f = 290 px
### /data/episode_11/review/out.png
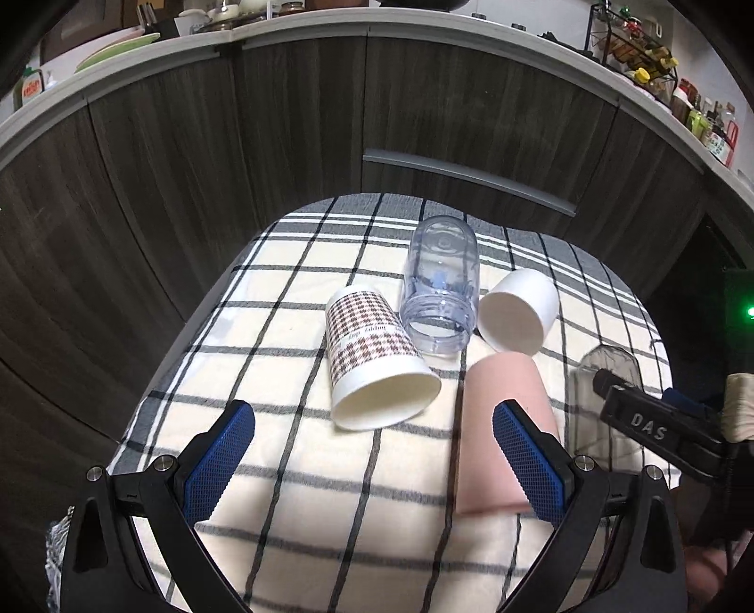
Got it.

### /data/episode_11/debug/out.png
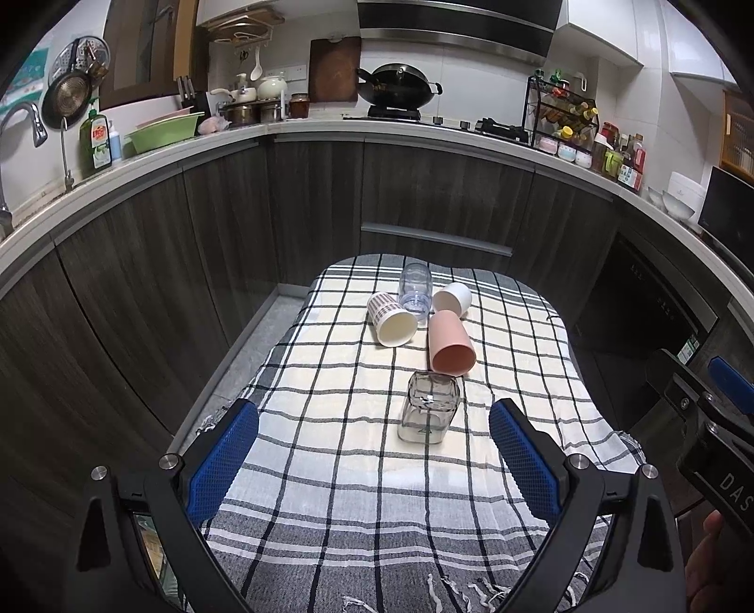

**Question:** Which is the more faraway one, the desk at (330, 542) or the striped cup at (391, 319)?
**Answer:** The striped cup

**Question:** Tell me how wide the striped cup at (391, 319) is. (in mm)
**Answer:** 66 millimeters

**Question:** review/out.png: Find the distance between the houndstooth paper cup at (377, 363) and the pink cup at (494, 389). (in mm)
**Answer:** 79 millimeters

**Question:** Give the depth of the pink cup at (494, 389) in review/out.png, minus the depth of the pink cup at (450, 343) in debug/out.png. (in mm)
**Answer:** -258 millimeters

